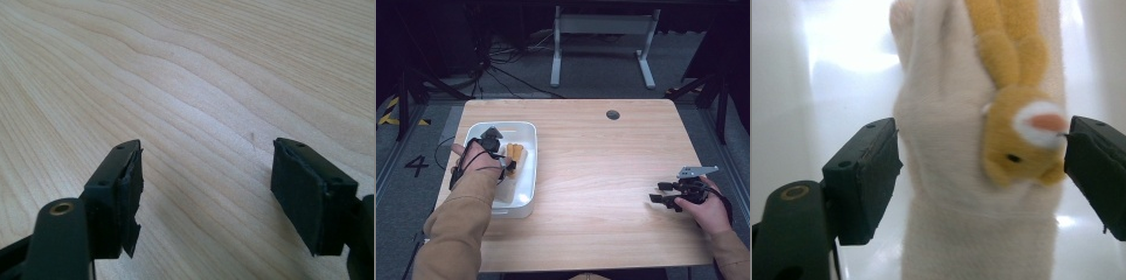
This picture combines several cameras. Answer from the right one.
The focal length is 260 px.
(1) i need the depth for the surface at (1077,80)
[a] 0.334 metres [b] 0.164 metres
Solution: [b] 0.164 metres
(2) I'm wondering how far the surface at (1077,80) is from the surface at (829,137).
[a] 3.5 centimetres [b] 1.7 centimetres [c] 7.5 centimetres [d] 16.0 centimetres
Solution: [d] 16.0 centimetres
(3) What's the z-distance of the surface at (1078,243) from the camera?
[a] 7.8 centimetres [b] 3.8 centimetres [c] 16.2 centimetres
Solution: [c] 16.2 centimetres
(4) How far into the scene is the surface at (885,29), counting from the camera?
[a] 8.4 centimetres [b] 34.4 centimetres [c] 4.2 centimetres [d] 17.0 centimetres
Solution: [d] 17.0 centimetres
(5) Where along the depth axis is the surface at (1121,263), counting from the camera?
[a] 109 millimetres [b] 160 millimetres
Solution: [b] 160 millimetres
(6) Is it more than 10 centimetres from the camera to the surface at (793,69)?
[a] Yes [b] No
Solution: [a] Yes
